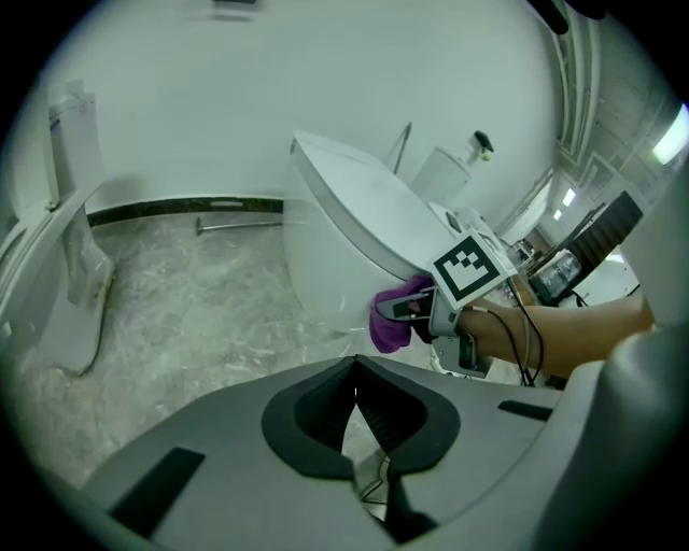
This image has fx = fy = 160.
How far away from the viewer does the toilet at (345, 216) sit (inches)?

10.9 in.

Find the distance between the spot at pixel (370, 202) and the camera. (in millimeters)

325 mm.

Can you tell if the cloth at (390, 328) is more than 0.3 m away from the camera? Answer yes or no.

No.

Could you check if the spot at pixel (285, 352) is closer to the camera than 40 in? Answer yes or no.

Yes.

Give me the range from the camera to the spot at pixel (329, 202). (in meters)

0.295 m.

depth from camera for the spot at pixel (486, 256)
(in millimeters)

132 mm.

